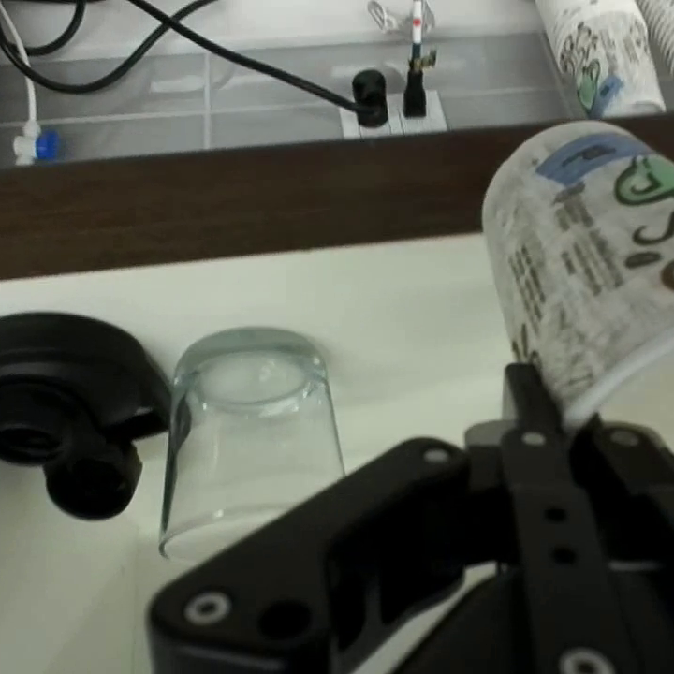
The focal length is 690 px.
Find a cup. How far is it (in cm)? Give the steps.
Position in the image: (253, 436)
Opposite edges: (169, 439), (339, 453)
Size in pixels = sqrt((339 - 169)**2 + (453 - 439)**2) = 171 px
Actual size ~ 7.5 cm
Depth = focal length * actual size / size in pixels = 690 * 7.5 / 171 = 30.3 cm
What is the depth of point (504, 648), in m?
0.08
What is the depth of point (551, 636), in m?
0.07
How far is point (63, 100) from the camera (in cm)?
74.6
